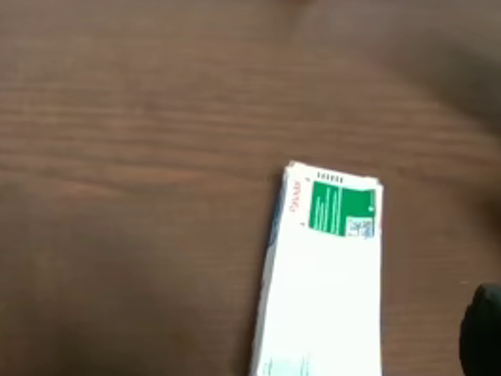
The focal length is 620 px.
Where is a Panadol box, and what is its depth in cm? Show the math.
Location: (318, 299)
Edge pixels: (261, 291), (380, 310)
Span in pixels = √((380 - 261)² + (310 - 291)²) = 121 px
True span ≈ 5.4 cm
Depth = focal length · true span / span in pixels = 620 · 5.4 / 121 = 27.7 cm
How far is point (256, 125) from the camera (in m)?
0.39
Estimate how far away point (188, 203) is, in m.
0.34
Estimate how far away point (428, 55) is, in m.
0.47
